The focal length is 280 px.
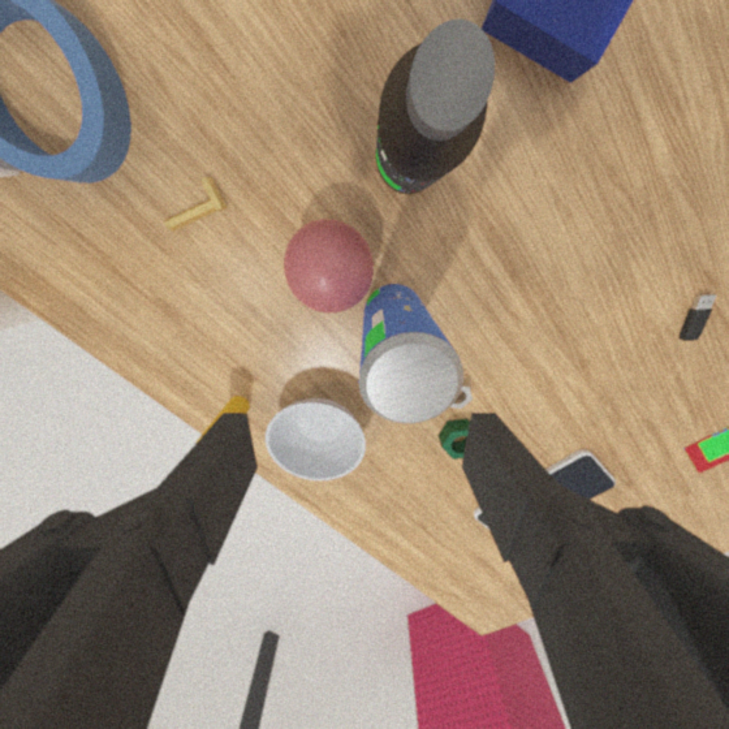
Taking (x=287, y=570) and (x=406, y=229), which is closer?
(x=406, y=229)

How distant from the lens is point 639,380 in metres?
0.287

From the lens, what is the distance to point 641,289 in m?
0.248

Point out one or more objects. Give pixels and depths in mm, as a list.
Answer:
- bowl (315, 439): 324 mm
- hex key (198, 208): 220 mm
- bottle (434, 106): 105 mm
- ball (328, 266): 181 mm
- can (406, 358): 134 mm
- nut (462, 397): 292 mm

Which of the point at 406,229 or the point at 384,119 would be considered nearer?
the point at 384,119

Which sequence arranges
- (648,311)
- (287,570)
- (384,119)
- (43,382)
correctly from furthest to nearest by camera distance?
1. (287,570)
2. (43,382)
3. (648,311)
4. (384,119)

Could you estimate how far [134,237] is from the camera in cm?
23.7

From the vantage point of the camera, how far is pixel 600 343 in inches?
10.65

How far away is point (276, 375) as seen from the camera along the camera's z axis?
0.293 meters

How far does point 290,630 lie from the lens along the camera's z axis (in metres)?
1.927

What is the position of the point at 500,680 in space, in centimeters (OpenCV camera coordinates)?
(64.0, 148.6, 133.3)

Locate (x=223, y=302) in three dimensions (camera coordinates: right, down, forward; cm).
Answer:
(-13.0, -5.7, 26.0)

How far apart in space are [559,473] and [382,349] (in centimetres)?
32.7

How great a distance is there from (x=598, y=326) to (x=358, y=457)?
0.261 m

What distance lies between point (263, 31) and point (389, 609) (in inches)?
94.06

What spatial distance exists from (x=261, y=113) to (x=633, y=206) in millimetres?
288

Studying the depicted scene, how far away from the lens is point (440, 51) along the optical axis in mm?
99

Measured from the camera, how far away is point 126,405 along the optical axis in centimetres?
113.1
